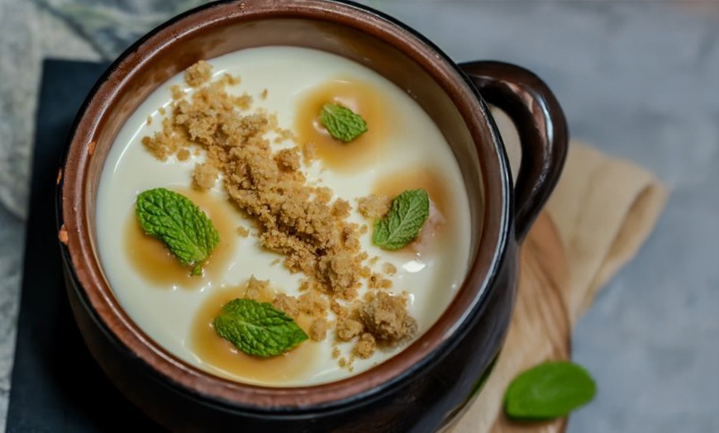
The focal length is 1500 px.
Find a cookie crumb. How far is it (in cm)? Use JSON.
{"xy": [387, 318], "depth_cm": 39.4}
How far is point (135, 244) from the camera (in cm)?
41.2
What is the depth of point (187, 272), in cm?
40.9
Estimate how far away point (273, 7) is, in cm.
42.6
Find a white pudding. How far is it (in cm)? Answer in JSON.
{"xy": [335, 168], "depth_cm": 42.9}
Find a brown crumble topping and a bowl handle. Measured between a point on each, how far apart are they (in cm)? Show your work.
Brown crumble topping: pixel (287, 215), depth ~ 40.7 cm
Bowl handle: pixel (530, 130), depth ~ 42.0 cm
Offset across the image ~ 7.2 cm
Depth offset = 42.0 - 40.7 = 1.3 cm
Distance = sqrt(offset across the image**2 + depth offset**2) = sqrt(7.2**2 + 1.3**2) = 7.3 cm
